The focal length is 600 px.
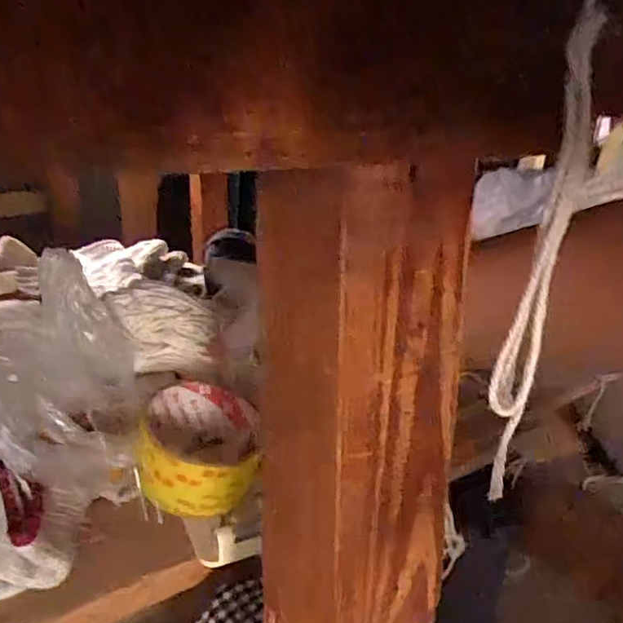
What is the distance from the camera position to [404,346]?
0.19 metres

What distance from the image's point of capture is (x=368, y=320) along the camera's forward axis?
183 millimetres

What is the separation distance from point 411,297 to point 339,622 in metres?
0.11

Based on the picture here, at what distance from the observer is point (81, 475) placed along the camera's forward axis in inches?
16.46

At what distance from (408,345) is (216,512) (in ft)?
0.79

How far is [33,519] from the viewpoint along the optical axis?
0.34 metres

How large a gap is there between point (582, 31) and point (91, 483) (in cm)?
39.7

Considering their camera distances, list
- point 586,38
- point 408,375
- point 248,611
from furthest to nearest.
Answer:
point 248,611, point 408,375, point 586,38

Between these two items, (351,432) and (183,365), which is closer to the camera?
(351,432)

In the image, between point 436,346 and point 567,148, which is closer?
point 567,148

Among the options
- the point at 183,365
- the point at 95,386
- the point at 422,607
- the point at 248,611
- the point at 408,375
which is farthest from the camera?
the point at 183,365

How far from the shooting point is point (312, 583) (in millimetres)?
217

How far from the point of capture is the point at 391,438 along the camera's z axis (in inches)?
7.93

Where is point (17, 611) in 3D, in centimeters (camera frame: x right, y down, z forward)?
(-16.8, 17.2, 34.7)

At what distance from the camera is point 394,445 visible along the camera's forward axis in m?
0.20

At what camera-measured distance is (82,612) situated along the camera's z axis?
359 millimetres

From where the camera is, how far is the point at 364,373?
0.19 meters

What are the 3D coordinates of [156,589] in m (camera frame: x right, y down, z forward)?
(-0.098, 0.175, 0.382)

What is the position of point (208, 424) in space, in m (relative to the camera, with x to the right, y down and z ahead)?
(-0.076, 0.083, 0.446)

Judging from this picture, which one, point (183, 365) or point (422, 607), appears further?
point (183, 365)

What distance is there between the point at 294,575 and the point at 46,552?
196mm

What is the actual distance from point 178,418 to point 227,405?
0.123 ft
